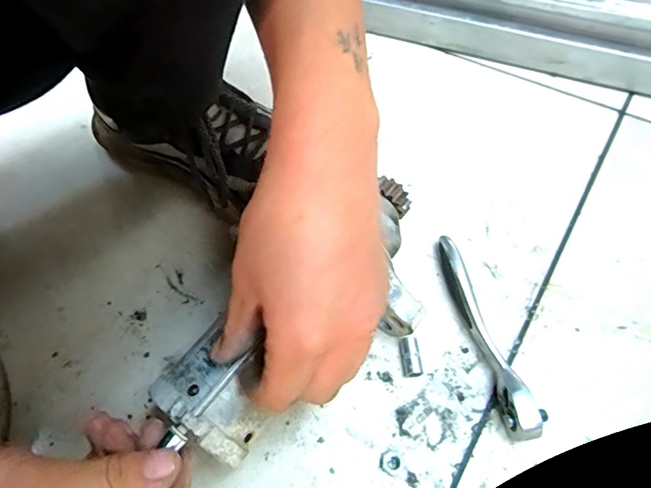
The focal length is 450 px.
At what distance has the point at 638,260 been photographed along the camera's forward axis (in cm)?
34.5

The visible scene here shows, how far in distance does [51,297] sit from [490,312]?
1.115ft

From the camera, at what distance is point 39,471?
0.594 ft

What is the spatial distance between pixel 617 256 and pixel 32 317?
457 mm

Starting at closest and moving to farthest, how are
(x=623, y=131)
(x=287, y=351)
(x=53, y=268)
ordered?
(x=287, y=351), (x=53, y=268), (x=623, y=131)

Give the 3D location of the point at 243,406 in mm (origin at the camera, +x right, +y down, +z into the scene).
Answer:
(-44, 87, 240)

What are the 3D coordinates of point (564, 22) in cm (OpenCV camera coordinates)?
(22.6, -20.9, 42.3)

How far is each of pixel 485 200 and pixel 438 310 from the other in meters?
0.113

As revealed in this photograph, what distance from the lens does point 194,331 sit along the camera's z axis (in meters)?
0.333

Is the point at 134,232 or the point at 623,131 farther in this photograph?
the point at 623,131

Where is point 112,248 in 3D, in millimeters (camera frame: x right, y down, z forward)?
(-180, 4, 376)

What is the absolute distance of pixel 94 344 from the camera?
13.07 inches

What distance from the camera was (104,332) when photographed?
13.26 inches

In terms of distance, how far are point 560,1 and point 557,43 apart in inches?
1.44

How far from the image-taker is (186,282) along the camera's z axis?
355 millimetres

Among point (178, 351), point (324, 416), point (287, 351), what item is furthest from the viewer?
point (178, 351)

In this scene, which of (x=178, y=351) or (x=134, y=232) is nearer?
(x=178, y=351)

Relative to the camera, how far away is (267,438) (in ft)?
0.955

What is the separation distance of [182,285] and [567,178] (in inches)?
13.44

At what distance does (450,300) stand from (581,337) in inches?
3.62

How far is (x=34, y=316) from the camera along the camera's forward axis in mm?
346

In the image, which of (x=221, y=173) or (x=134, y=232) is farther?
(x=134, y=232)

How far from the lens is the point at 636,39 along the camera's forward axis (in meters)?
0.413
